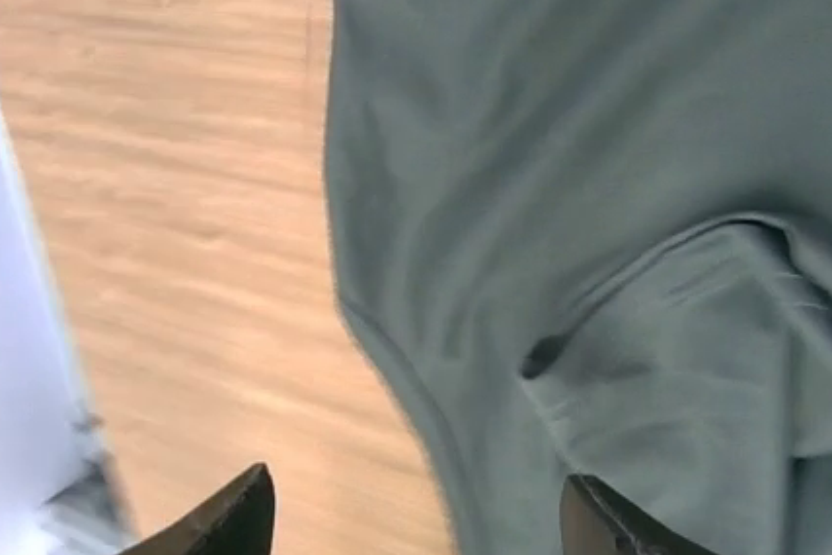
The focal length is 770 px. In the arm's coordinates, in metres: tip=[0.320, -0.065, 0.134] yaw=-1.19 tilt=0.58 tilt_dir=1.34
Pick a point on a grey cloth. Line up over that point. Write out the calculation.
Grey cloth: pixel (696, 195)
Going straight down, the gripper lands at: (607, 272)
Error right in the picture ≈ 0.023 m
Error up in the picture ≈ 0.028 m
Picture right, in the arm's axes = (cos(yaw), sin(yaw)) = (cos(-1.19), sin(-1.19)) = (0.372, -0.928)
Picture up, in the arm's axes = (-sin(yaw), cos(yaw)) = (0.928, 0.372)
Move = error right * picture right + error up * picture up = 0.023 * (0.372, -0.928) + 0.028 * (0.928, 0.372) = (0.035, -0.011) m
New position = tip + move = (0.320, -0.065) + (0.035, -0.011) = (0.355, -0.076) m
Length of the move = sqrt(0.035^2 + (-0.011)^2) = 0.037 m
Lined up before moving (within 0.02 m)? 0.037 >= 0.02, so no
